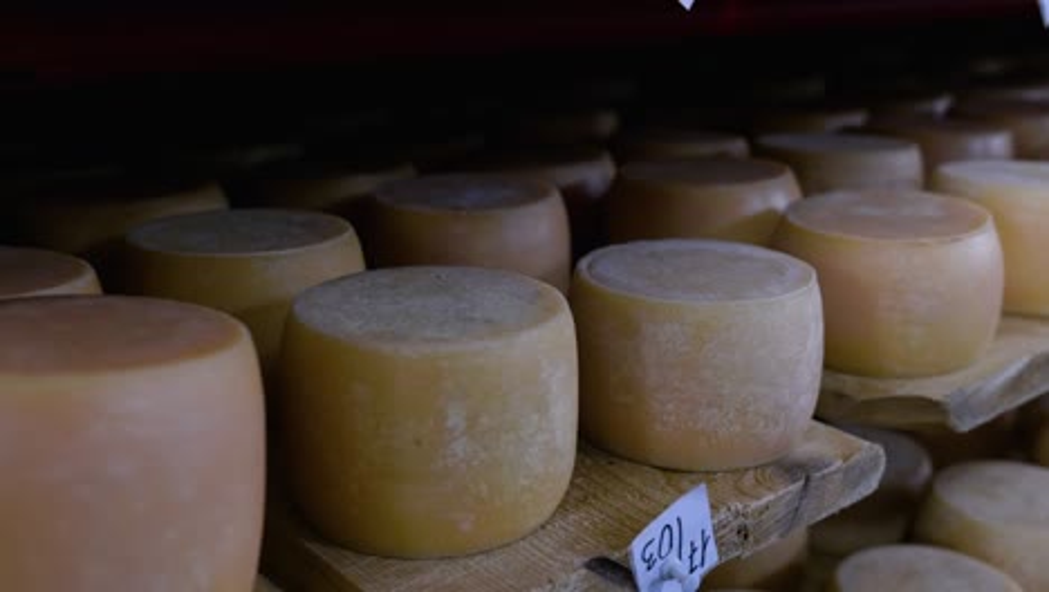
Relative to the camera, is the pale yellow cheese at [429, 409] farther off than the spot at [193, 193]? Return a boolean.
false
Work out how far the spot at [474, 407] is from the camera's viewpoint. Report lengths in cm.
around 128.2cm
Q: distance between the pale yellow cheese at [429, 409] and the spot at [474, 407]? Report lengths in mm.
around 31mm
